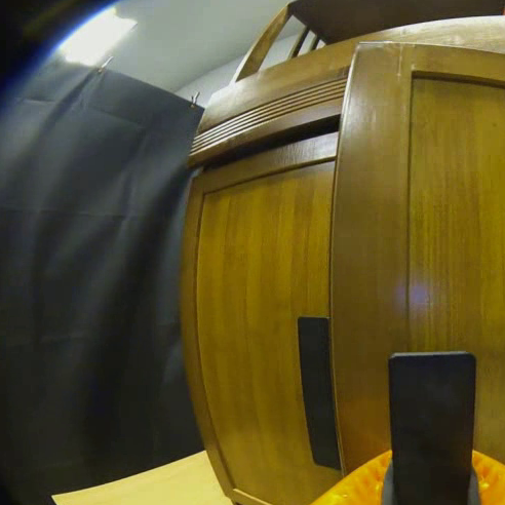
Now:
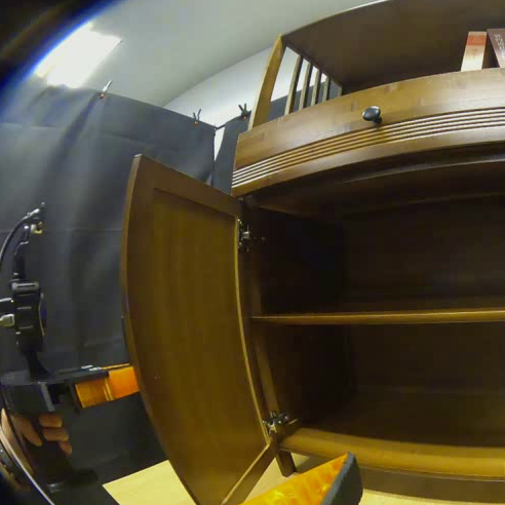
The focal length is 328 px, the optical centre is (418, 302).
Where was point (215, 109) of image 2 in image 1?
[214, 92]
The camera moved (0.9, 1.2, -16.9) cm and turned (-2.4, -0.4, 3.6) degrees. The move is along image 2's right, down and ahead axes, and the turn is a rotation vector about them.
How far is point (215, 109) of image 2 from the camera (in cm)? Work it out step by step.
Same point in image 1: (214, 92)
Lens distortion: too large to triangulate
Estimated depth ≈ 106.9 cm
